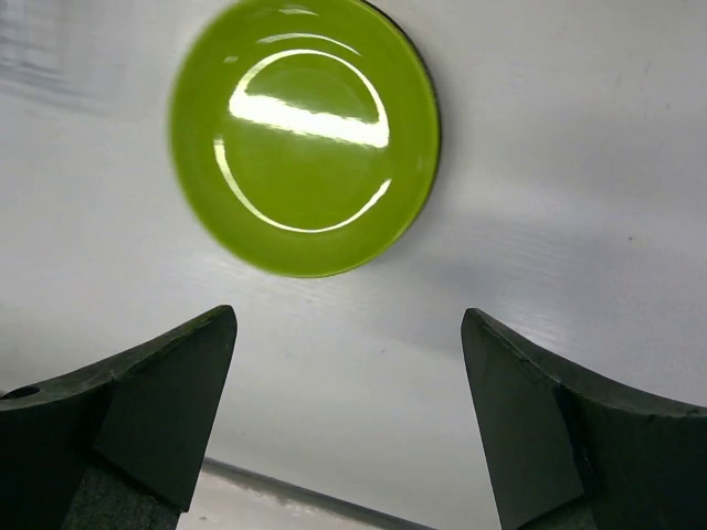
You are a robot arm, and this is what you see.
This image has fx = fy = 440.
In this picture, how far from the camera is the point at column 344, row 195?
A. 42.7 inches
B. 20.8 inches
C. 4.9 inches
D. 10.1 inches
D. 10.1 inches
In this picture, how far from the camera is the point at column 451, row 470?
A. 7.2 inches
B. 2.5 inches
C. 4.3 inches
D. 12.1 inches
D. 12.1 inches
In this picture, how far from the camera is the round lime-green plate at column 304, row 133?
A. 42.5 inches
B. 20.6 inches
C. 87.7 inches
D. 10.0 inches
D. 10.0 inches
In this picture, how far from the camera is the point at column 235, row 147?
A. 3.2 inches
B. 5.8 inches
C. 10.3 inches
C. 10.3 inches
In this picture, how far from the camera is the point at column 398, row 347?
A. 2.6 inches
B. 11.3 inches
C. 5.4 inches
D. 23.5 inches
B. 11.3 inches
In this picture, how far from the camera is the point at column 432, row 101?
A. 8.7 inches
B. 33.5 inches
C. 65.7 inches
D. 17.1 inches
A. 8.7 inches
